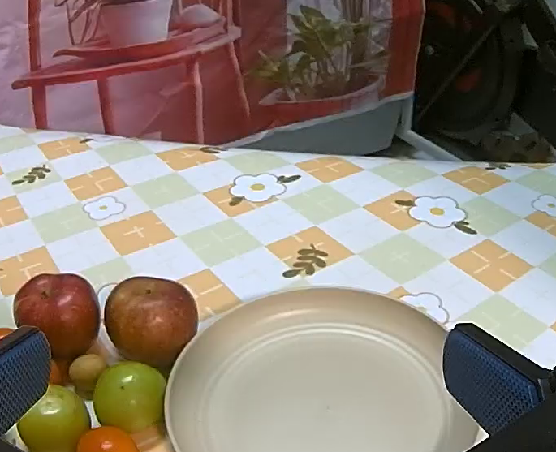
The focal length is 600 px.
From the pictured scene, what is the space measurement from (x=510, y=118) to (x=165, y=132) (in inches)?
36.59

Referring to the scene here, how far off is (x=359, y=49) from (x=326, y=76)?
10.6 centimetres

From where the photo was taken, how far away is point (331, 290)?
1.461ft

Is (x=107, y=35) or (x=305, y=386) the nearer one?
(x=305, y=386)

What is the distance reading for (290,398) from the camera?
390 mm

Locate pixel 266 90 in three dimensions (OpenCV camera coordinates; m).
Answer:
(-0.024, -0.294, 1.296)

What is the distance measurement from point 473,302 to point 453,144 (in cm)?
121.8

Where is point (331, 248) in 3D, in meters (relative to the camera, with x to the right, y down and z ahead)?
(0.047, 0.020, 0.535)

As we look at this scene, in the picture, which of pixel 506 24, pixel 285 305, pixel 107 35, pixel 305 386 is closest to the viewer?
pixel 305 386

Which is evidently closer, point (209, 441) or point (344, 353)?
point (209, 441)

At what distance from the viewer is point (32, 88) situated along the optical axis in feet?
3.326

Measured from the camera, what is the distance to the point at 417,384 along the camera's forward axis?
1.286 feet

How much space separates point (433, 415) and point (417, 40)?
1.255 metres

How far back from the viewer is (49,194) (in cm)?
61.4

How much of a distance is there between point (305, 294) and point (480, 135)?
1265 millimetres

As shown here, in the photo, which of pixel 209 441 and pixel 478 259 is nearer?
pixel 209 441

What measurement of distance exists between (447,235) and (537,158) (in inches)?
45.97

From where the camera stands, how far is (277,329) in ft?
1.432

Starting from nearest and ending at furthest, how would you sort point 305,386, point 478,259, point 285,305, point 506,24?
point 305,386 < point 285,305 < point 478,259 < point 506,24

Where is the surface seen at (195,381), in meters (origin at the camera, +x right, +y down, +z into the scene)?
(-0.054, 0.103, 0.389)

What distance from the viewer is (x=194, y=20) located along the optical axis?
1121mm

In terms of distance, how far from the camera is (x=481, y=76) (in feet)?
4.728

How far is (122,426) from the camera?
1.154ft
